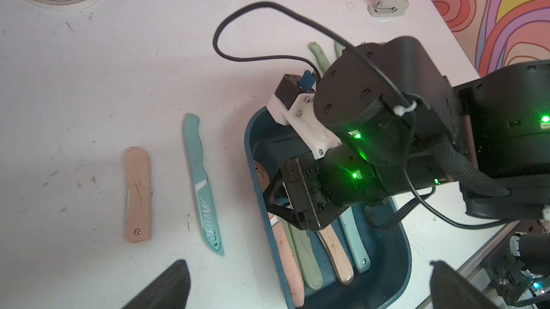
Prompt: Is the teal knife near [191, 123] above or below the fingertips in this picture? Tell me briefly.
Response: In the picture, the teal knife near [191, 123] is above the fingertips.

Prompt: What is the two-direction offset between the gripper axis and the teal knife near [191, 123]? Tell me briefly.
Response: Go 14.9 centimeters left and 3.9 centimeters down.

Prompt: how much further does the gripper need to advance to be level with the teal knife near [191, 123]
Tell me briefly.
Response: 22.5 centimeters more.

